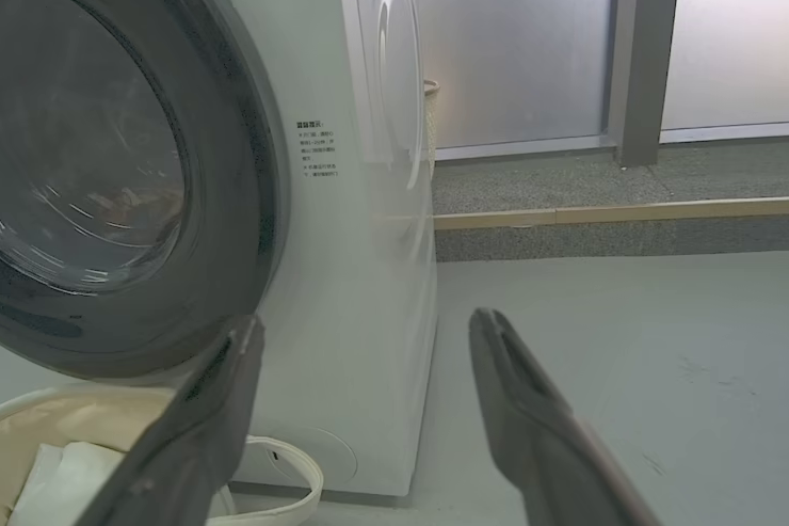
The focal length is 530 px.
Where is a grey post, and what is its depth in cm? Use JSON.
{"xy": [637, 82], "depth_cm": 118.1}
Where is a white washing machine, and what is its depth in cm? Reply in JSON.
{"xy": [30, 160], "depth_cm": 59.1}
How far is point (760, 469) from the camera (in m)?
0.643
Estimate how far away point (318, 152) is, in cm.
44.7
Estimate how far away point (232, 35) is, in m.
0.397
